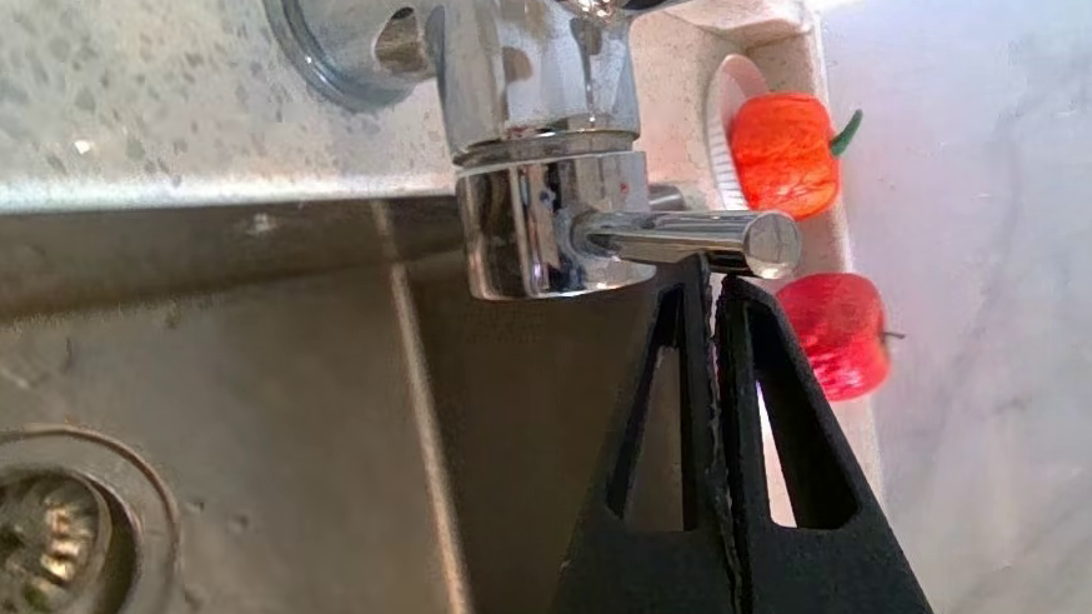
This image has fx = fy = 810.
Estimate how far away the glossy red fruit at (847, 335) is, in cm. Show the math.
Physical size ≈ 7.5 cm
Endpoints: (817, 274), (873, 387)
Apparent size = √((873 - 817)² + (387 - 274)²) = 126 px
Distance from the camera = focal length · physical size / apparent size = 810 · 7.5 / 126 = 48.2 cm
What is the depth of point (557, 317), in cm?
50.7
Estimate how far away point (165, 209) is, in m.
0.19
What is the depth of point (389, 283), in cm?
55.0
